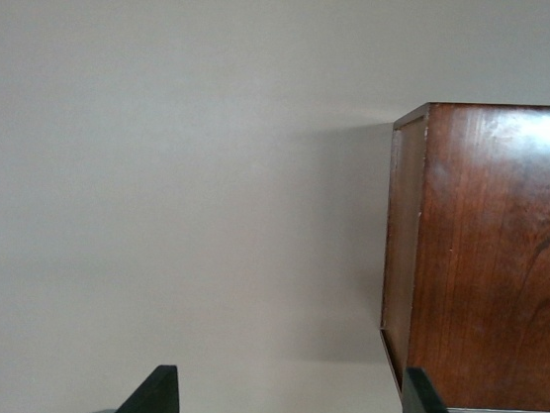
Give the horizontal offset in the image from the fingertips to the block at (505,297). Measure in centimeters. right by 22.1 cm
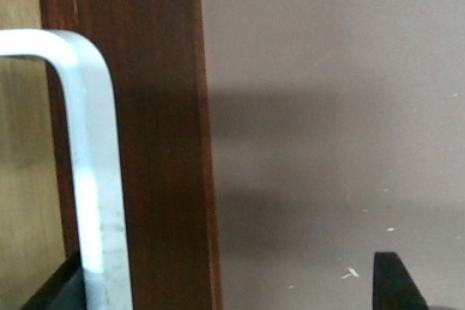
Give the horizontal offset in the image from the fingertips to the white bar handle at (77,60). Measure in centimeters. left by 4.2 cm
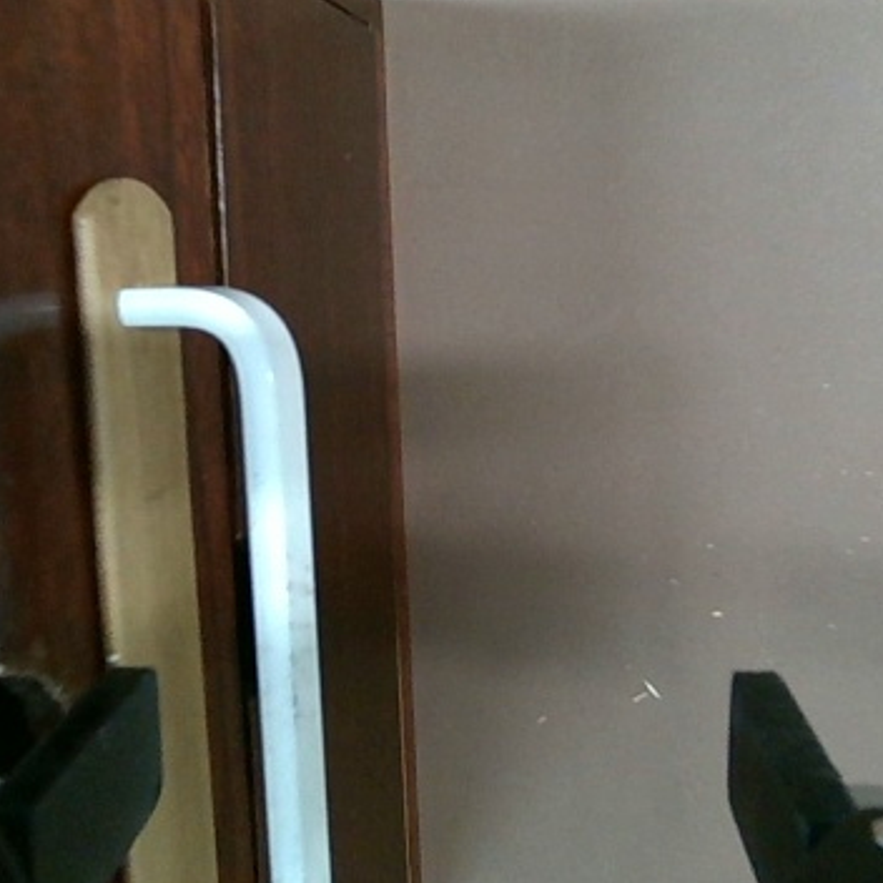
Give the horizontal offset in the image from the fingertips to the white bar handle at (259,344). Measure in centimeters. left by 3.4 cm
